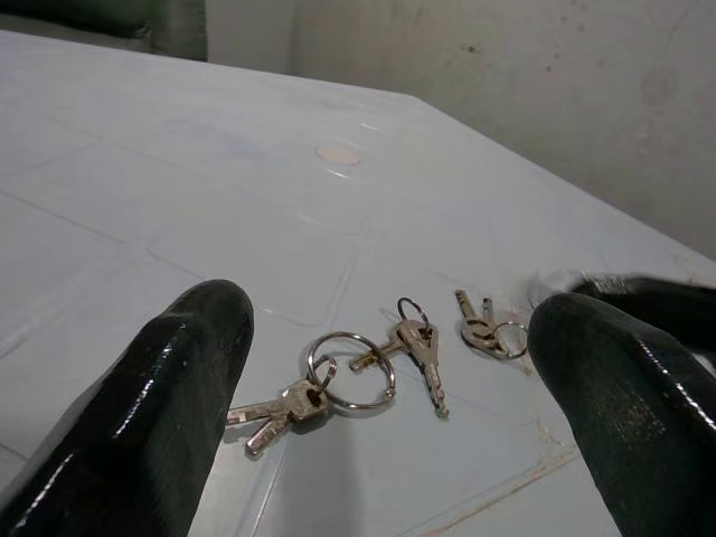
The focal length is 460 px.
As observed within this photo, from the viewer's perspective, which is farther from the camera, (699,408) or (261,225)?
(261,225)

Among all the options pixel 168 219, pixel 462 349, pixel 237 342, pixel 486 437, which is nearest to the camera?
pixel 237 342

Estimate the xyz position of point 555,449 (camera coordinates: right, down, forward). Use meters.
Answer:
(0.082, 0.079, 0.194)

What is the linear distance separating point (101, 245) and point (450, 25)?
38.59 inches

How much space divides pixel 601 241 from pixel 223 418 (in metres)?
0.458

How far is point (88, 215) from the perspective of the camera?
0.255 meters

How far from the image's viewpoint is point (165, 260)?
0.236 meters

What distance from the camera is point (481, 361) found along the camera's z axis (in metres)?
0.231

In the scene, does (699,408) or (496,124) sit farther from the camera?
(496,124)

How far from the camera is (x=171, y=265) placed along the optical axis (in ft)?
0.768

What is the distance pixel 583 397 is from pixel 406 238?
0.839 ft

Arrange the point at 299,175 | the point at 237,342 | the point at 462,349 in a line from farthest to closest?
the point at 299,175 → the point at 462,349 → the point at 237,342

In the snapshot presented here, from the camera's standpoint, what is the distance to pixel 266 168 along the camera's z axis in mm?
388

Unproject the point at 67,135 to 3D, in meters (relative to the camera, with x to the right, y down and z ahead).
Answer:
(-0.226, -0.099, 0.342)

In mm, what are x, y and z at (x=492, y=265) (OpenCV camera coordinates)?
(94, 0, 334)

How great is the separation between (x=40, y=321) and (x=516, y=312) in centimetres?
24.5

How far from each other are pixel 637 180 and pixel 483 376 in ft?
2.487

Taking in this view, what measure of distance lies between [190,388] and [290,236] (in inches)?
8.98

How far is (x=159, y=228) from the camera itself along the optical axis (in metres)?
0.261

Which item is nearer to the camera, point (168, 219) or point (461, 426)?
point (461, 426)

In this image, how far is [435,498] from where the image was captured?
15.9cm

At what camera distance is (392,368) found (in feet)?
0.686

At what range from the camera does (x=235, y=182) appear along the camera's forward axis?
0.346 metres
